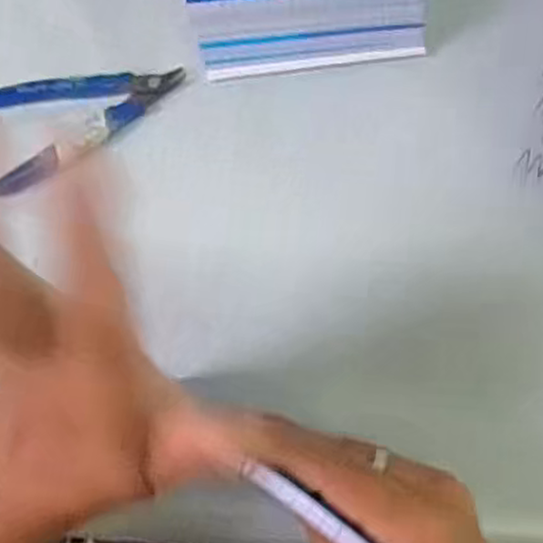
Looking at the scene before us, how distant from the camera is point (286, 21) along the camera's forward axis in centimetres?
39.9

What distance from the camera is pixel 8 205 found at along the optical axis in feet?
1.296

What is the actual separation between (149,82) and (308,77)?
0.310 ft

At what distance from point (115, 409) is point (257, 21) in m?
0.269

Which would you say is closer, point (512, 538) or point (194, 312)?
point (512, 538)

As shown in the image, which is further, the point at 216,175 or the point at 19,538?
the point at 216,175

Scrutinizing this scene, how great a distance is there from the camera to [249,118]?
1.390 feet

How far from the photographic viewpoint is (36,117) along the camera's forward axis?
0.420 m

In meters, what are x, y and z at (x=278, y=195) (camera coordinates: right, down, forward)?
(0.004, -0.043, 0.403)

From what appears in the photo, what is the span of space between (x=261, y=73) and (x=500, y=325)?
20.2 centimetres

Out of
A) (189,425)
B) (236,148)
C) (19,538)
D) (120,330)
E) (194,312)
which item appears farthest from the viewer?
(236,148)

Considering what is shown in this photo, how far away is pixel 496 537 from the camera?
0.320 metres

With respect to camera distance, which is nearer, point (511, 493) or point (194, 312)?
point (511, 493)

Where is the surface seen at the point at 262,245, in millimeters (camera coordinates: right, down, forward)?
(-5, -14, 390)

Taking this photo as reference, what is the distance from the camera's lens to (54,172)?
1.321 feet

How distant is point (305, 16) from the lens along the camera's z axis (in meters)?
0.397

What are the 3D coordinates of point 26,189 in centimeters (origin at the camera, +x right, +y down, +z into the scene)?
(-13.4, -4.6, 39.9)

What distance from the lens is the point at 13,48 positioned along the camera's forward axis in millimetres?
467

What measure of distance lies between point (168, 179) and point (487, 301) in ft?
0.609

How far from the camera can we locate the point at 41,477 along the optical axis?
0.765 feet

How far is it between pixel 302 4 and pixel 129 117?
11.8 cm

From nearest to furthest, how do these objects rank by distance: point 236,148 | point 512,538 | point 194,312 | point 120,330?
point 120,330 < point 512,538 < point 194,312 < point 236,148

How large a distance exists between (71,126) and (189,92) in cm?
7.1
